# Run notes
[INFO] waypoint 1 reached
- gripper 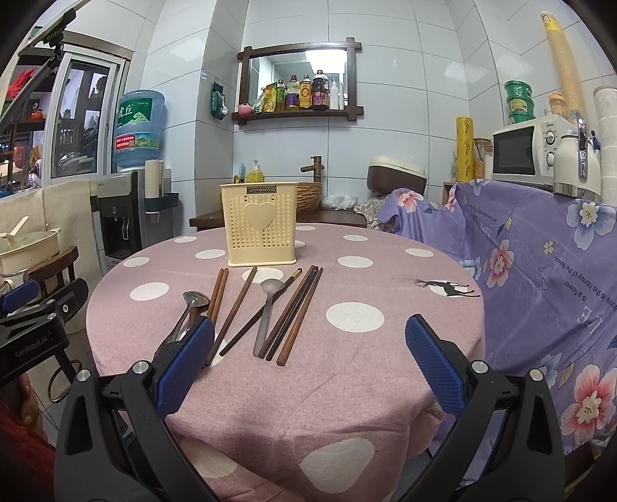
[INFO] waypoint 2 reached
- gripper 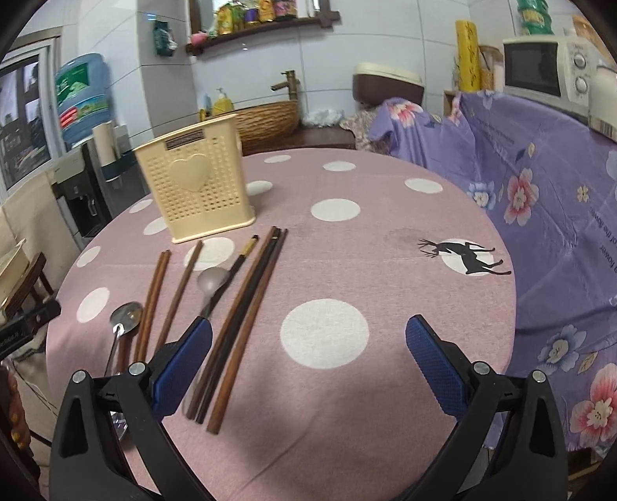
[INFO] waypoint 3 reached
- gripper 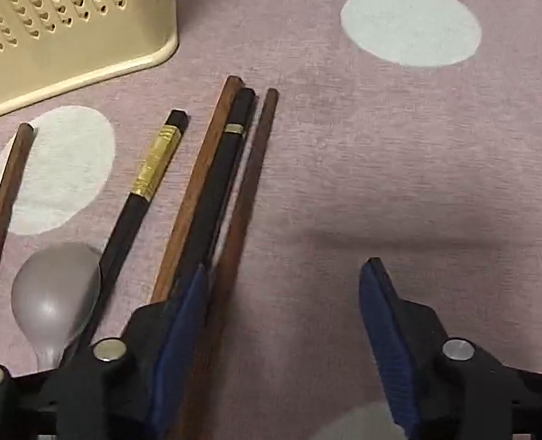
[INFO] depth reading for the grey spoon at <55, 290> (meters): 0.128
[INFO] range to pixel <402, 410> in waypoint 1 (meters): 0.142
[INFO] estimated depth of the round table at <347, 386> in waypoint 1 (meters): 0.171
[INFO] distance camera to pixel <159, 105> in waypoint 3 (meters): 0.176
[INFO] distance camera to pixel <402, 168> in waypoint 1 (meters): 1.018
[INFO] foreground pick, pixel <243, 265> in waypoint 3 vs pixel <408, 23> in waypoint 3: pixel <243, 265> in waypoint 3
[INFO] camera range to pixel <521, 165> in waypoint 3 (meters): 0.140
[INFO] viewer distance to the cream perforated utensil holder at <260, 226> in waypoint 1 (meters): 0.422
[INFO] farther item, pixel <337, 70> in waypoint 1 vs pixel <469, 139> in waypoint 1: pixel <337, 70> in waypoint 1
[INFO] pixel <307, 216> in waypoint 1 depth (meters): 1.006
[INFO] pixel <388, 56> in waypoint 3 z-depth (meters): 0.173
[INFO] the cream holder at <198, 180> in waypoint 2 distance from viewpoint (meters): 0.278
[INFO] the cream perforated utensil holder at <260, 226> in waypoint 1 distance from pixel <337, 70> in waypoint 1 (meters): 1.254
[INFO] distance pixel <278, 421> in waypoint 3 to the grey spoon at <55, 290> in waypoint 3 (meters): 0.082
